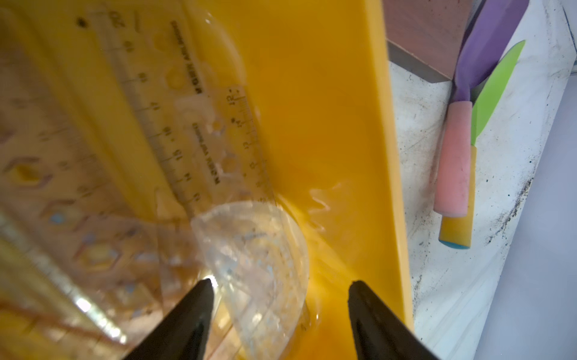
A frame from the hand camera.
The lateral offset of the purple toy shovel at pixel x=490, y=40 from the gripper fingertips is 8 in right.
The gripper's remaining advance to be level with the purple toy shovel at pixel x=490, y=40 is 6 in.
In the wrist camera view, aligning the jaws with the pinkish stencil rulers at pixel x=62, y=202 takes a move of 3 in left and 2 in up.
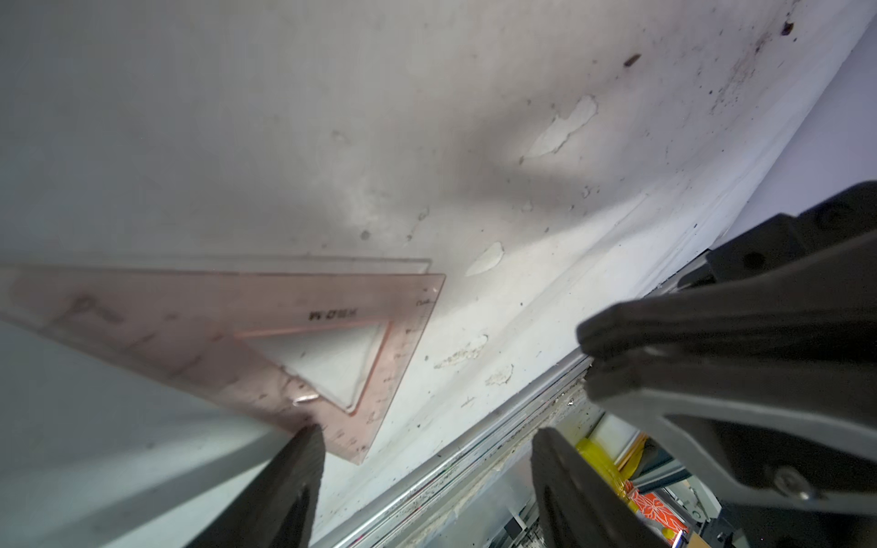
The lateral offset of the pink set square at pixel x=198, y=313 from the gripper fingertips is 2 in left.
